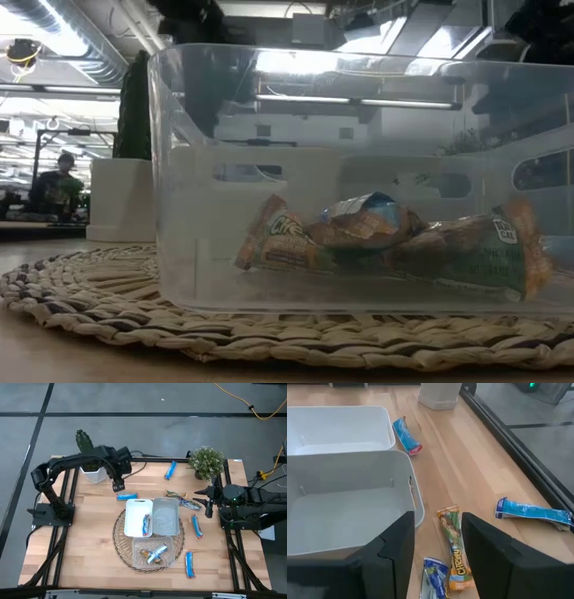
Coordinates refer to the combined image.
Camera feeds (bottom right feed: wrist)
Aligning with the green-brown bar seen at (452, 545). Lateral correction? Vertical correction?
The in-plane displacement between the gripper axis and the green-brown bar seen at (452, 545) amounts to 39 millimeters right and 120 millimeters down.
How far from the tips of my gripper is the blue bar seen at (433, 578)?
The gap from the gripper tips to the blue bar seen at (433, 578) is around 169 millimeters.
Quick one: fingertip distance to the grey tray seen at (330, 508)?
Measured at the fingertips, my distance to the grey tray seen at (330, 508) is 255 millimeters.
